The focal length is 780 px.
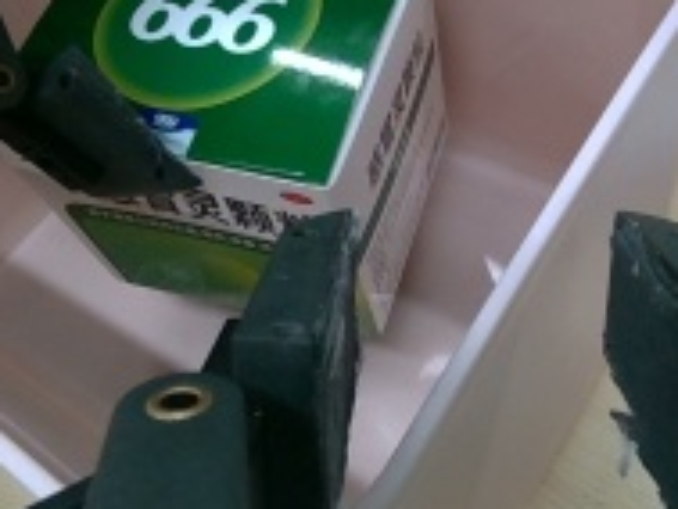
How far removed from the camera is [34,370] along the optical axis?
0.27 metres

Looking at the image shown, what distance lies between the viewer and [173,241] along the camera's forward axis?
0.659ft

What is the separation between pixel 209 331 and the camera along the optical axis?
0.26 m

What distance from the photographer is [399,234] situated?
221 mm

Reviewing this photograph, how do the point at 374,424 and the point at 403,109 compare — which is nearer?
the point at 403,109

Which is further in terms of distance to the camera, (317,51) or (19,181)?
(19,181)

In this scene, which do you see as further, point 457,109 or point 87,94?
point 457,109

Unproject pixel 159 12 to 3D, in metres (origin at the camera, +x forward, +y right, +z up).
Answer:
(0.186, -0.042, 0.057)

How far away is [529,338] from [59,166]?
10.2 cm

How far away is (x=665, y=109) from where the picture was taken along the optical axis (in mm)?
132

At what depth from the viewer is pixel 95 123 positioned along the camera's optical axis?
0.498 feet

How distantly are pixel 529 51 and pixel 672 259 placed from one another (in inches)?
5.63

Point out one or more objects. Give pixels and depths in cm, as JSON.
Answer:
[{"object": "pink box", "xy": [590, 152], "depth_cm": 9.2}, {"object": "green carton", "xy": [249, 87], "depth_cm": 16.8}]

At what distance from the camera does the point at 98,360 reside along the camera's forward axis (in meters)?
0.27

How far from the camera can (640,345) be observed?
8.4cm

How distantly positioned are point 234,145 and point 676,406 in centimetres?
10.9

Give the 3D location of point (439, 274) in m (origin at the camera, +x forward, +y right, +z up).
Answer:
(0.248, 0.033, -0.006)
